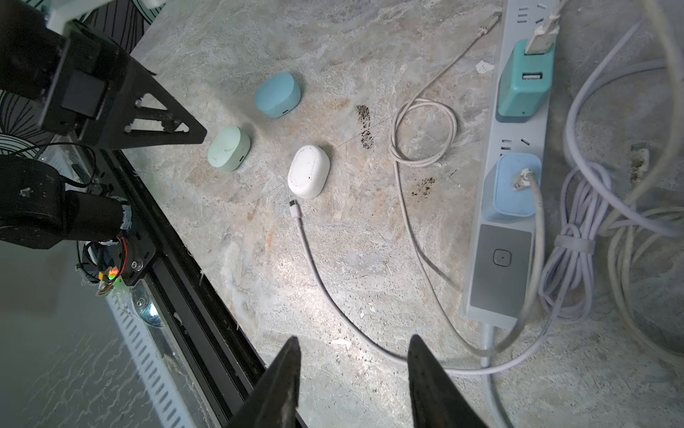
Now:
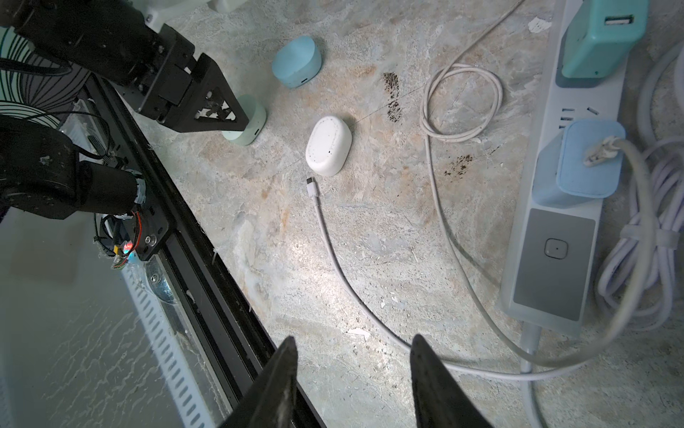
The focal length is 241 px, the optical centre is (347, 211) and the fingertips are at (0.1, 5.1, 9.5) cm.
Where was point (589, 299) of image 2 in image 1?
[534, 299]
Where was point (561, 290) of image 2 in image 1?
[507, 293]
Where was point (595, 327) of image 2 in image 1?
[541, 323]
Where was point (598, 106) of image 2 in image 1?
[529, 138]
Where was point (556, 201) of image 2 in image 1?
[499, 218]
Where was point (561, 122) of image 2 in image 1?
[502, 151]
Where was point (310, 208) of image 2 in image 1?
[293, 228]
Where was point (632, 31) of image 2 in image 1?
[543, 84]
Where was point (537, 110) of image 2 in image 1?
[485, 139]
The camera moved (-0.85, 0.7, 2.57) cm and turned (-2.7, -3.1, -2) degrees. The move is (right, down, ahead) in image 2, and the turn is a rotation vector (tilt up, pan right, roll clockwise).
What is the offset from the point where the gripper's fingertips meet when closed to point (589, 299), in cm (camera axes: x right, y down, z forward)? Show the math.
Same point in image 1: (534, 299)
Lens distortion: small
Without the rotation = (534, 299) rotated by (2.7, 3.1, 2) degrees = (549, 297)
Disparity in x = 549 - 589 = -40 px
Pixels from centre = 549 - 347 = 202 px
Depth = (focal length * move right - pixels from centre * move ahead) / disparity = (241 * (-0.85) - 202 * 2.57) / (-40) = (-204.85 - 519.14) / (-40) = -723.99 / (-40) = 18.1 cm
Right of the camera: about 18.2 cm
Down from the camera: about 6.2 cm
Offset = (right, down, depth) - fingertips = (18.2, 6.2, 18.1) - (0.1, 5.1, 9.5) = (18.1, 1.1, 8.6) cm
Between the fingers? no
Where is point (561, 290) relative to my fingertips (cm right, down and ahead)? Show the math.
Same point in image 1: (507, 293)
Lens distortion: small
Without the rotation = (507, 293) rotated by (2.7, 3.1, 2) degrees = (521, 289)
Disparity in x = 521 - 561 = -40 px
Pixels from centre = 521 - 347 = 174 px
Depth = (focal length * move right - pixels from centre * move ahead) / disparity = (241 * (-0.85) - 174 * 2.57) / (-40) = (-204.85 - 447.18) / (-40) = -652.03 / (-40) = 16.3 cm
Right of the camera: about 14.5 cm
Down from the camera: about 5.0 cm
Offset = (right, down, depth) - fingertips = (14.5, 5.0, 16.3) - (0.1, 5.1, 9.5) = (14.4, -0.1, 6.8) cm
Between the fingers? no
